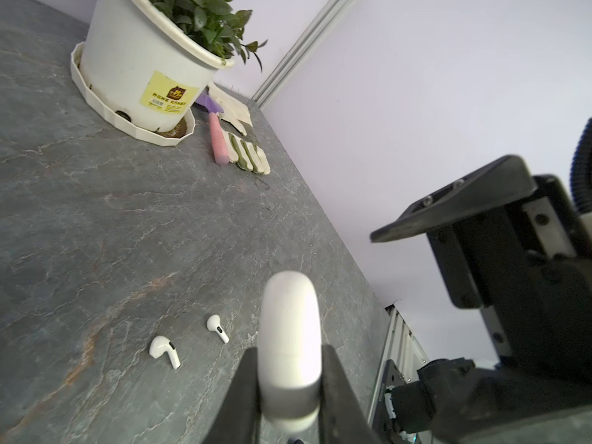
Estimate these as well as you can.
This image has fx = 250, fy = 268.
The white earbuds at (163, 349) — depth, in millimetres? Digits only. 217
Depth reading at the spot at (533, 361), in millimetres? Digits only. 132
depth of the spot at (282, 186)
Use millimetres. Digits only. 601
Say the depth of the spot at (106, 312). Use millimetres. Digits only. 204
